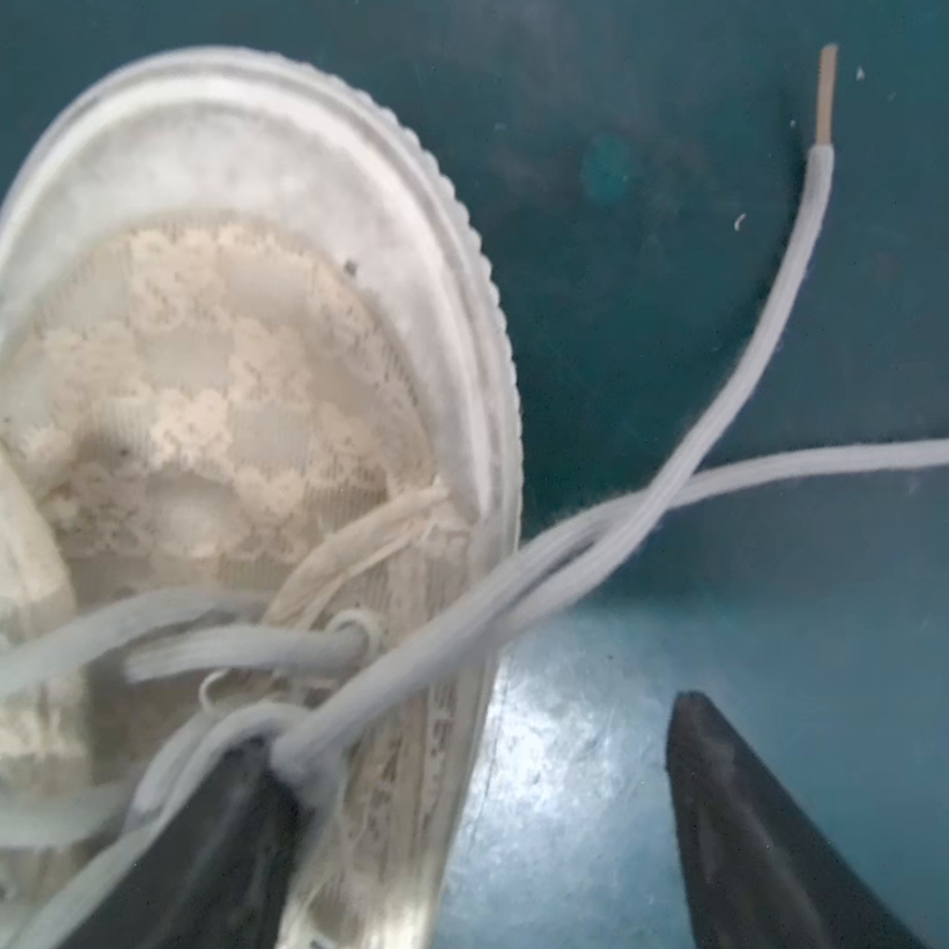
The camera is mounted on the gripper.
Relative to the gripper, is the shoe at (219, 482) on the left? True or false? true
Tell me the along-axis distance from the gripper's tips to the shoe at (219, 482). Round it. 3 cm more.
